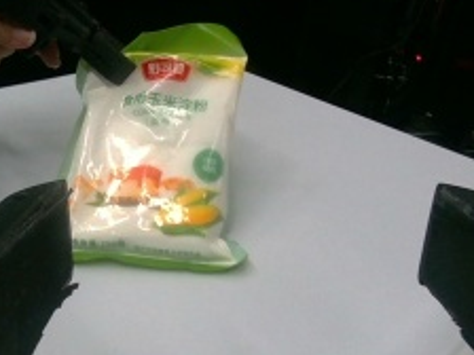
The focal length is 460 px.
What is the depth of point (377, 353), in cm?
27.6
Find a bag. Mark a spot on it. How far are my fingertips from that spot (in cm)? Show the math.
Where the fingertips would meet: pixel (236, 214), depth ~ 11.2 cm
Bag: pixel (161, 159), depth ~ 34.4 cm
Ahead = object depth - fingertip depth = 34.4 - 11.2 = 23.2 cm
Right of the fingertips ~ -3.7 cm
Down from the fingertips ~ -2.7 cm
Total distance = sqrt(ahead**2 + right**2 + down**2) = sqrt(23.2**2 + (-3.7)**2 + (-2.7)**2) = 23.6 cm
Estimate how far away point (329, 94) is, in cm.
172.1
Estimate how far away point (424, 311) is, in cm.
30.8
